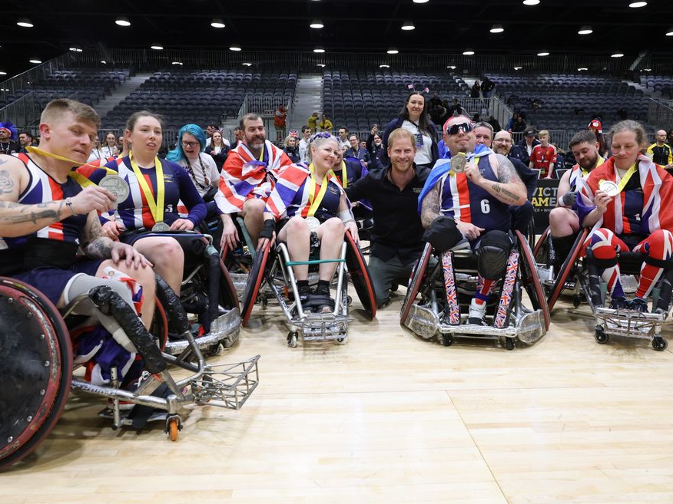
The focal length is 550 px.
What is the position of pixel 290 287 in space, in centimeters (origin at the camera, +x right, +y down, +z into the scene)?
(-32, 25, 386)

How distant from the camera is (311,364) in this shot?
3259mm

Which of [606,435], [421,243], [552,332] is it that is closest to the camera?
[606,435]

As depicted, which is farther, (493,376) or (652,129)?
(652,129)

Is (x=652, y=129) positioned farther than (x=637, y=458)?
Yes

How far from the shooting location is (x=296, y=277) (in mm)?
3827

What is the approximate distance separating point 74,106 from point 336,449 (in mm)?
1821

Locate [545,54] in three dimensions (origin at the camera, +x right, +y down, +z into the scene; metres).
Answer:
(8.39, -7.91, 21.69)

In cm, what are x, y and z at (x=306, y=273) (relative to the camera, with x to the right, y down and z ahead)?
(-21, 15, 383)

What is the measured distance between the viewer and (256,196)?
453 cm

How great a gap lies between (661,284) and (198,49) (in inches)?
860

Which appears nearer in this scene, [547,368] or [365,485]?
[365,485]

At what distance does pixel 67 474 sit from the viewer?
2043mm

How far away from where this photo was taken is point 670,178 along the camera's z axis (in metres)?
3.65

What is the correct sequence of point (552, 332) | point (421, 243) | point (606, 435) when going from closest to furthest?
point (606, 435), point (552, 332), point (421, 243)

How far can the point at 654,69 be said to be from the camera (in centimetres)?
2144

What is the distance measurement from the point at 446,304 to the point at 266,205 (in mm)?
1539

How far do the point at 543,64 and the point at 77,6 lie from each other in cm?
1694

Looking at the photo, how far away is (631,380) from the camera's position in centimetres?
291

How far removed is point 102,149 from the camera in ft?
34.0

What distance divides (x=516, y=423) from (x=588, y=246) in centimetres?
171

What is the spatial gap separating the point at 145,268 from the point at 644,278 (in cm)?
304

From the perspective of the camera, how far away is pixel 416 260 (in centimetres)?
435
